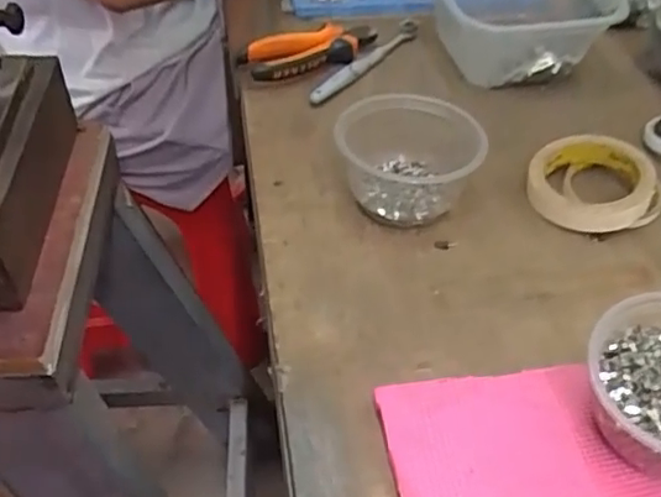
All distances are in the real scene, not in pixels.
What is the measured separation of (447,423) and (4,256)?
1.125 ft

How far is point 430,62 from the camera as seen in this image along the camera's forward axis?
28.89 inches

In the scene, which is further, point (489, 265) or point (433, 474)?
point (489, 265)

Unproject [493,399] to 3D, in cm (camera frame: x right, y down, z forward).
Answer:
(10.2, 9.5, 43.3)

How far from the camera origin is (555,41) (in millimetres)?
680

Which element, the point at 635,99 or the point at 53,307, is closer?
the point at 53,307

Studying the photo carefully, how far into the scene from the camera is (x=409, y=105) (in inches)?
22.84

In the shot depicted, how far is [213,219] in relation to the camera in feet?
4.484

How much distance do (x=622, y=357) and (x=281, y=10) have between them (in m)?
0.579

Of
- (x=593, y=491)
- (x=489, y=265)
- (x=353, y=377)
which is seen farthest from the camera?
(x=489, y=265)

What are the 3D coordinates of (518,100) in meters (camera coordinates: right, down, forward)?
(0.189, -0.147, 0.714)

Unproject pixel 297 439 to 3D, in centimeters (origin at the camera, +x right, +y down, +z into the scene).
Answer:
(-2.0, 11.9, 43.3)

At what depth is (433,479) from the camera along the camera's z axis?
39.7 cm

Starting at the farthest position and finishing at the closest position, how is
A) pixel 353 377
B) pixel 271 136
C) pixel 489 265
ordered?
pixel 271 136, pixel 489 265, pixel 353 377

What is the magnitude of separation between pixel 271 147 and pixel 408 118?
0.422 feet

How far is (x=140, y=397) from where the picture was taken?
3.569ft

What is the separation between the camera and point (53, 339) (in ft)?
1.758

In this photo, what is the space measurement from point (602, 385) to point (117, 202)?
21.69 inches

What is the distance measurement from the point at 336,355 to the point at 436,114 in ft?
0.731

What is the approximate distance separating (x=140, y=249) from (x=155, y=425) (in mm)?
542

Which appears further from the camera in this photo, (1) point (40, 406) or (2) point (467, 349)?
(1) point (40, 406)

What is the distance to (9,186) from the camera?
0.541 meters

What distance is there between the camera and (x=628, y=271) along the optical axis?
52.3 centimetres
